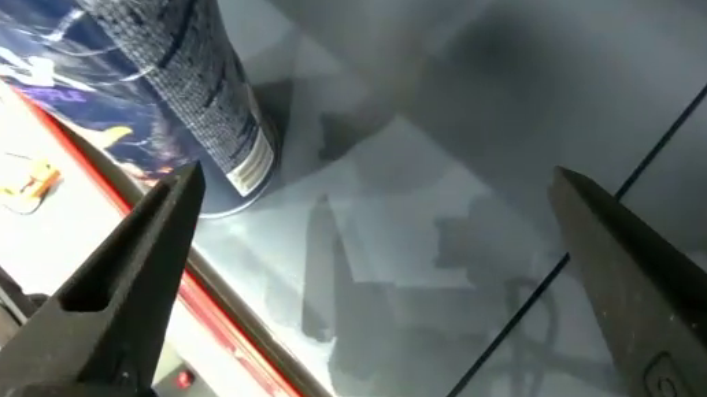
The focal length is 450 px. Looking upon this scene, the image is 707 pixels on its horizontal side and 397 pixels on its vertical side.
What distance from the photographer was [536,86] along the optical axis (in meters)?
0.24

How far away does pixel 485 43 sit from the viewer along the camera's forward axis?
0.25m

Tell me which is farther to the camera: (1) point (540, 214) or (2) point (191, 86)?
(1) point (540, 214)

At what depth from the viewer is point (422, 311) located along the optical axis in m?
0.21

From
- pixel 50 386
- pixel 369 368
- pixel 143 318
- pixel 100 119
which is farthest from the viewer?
pixel 369 368

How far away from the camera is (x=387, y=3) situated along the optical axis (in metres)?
0.26

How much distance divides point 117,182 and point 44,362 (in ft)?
0.63

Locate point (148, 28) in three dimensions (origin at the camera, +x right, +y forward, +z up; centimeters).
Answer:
(-4.6, 9.9, 3.8)

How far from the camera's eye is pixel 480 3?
25.5 cm

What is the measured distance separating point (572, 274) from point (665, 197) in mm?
65

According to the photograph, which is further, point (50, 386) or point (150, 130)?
point (150, 130)

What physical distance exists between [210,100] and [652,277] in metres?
0.12

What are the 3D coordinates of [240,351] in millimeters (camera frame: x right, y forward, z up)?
(-52, 206, -70)

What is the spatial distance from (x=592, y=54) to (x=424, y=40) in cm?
9.3

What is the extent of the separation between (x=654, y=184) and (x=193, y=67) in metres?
0.22

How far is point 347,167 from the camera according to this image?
0.23 meters

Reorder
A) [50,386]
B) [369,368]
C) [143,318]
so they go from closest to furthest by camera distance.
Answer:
[50,386], [143,318], [369,368]

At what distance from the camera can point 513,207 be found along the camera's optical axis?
22.3 centimetres

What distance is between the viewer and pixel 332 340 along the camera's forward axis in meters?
0.20

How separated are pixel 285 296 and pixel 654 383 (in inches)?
6.21

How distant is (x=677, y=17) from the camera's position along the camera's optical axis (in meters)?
0.26

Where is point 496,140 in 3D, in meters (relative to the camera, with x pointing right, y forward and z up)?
(0.074, 0.232, 0.030)

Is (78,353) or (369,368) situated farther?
(369,368)
